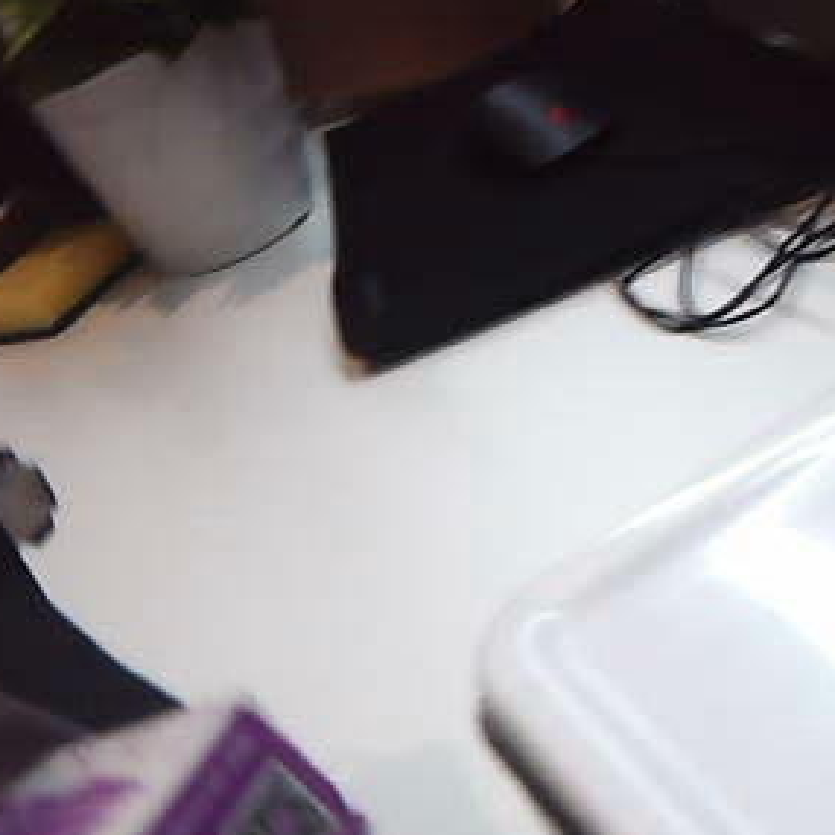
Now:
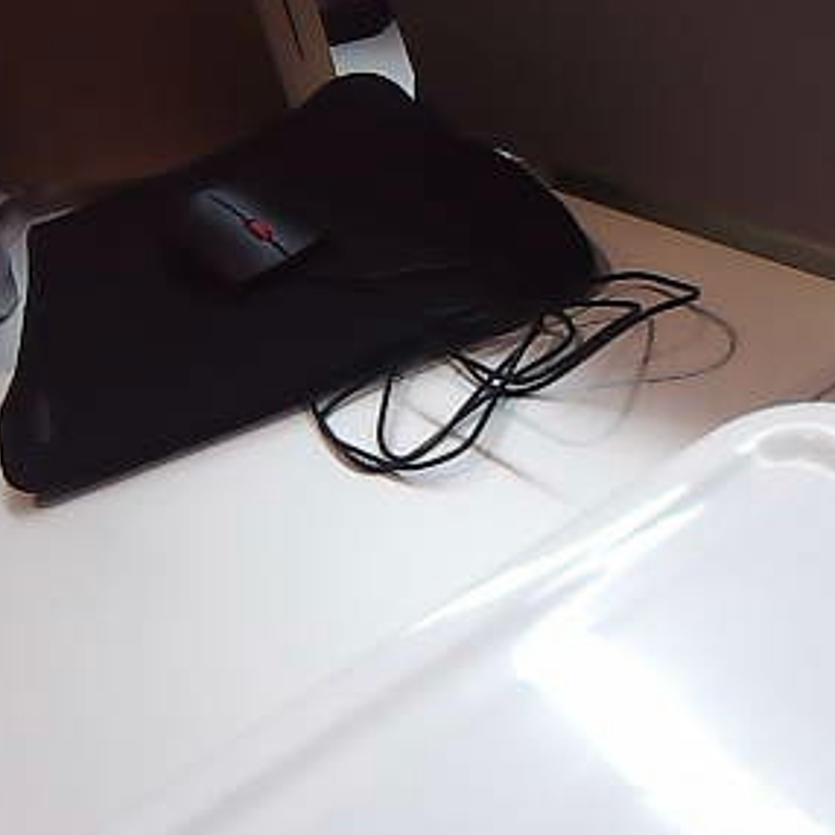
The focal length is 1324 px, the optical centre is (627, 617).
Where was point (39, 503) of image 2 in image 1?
[370, 371]
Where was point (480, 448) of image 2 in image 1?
[782, 305]
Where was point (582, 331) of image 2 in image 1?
out of view
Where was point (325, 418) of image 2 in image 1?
[628, 286]
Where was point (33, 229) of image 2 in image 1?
[327, 134]
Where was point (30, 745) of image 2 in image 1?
[400, 562]
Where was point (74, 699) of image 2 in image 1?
[433, 524]
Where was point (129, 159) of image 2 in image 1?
[407, 68]
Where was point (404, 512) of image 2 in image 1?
[716, 362]
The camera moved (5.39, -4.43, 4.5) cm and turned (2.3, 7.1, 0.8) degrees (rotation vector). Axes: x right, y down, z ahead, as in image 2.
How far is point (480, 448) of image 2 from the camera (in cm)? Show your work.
In image 1: (782, 305)
Lens distortion: small
With the camera's turn undone = (782, 305) rotated by (-2.3, -7.1, -0.8) degrees = (613, 362)
Shift in x = 613 − 480 = 133 px
Pixels from centre = 613 − 627 = -14 px
Depth = (focal length × move right − pixels from centre × move ahead) ÷ shift = (1324 × 5.39 − (-14) × 4.5) ÷ 133 = (7136.36 − (-63)) ÷ 133 = 7199.36 ÷ 133 = 54.1 cm
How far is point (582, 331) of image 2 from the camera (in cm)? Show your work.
In image 1: out of view, so can't triangulate
Estimated depth ≈ 59.4 cm
